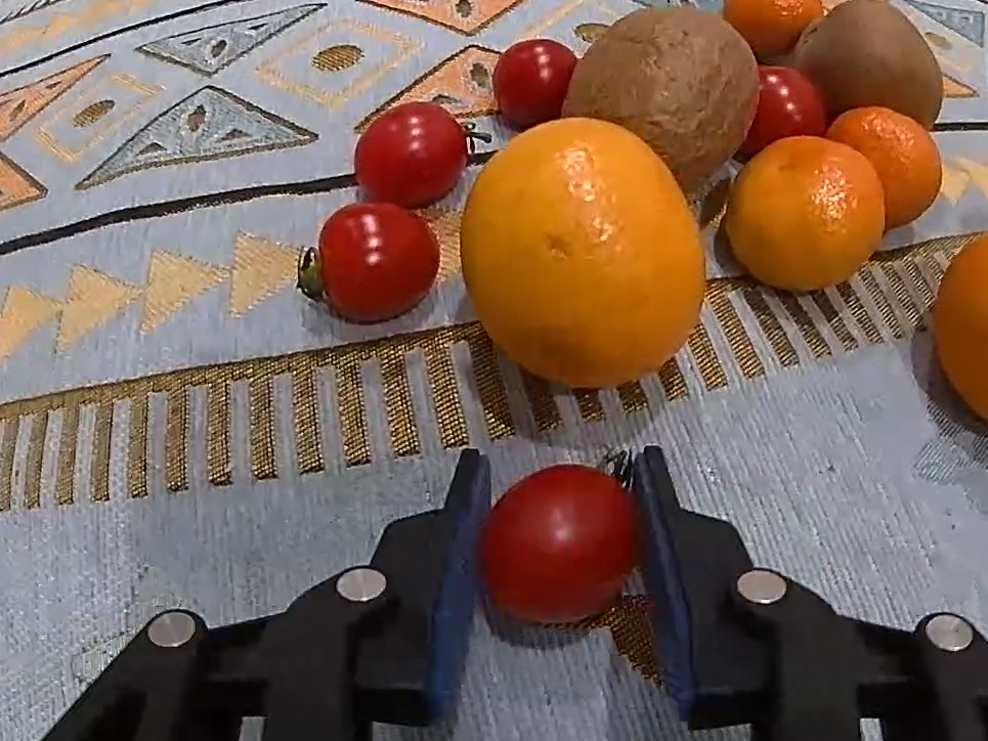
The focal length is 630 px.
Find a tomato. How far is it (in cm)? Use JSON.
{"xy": [559, 541], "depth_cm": 10.0}
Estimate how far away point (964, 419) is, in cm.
14.8
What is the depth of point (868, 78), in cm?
17.8
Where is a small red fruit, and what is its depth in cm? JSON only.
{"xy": [372, 264], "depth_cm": 13.4}
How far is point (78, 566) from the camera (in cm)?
10.1
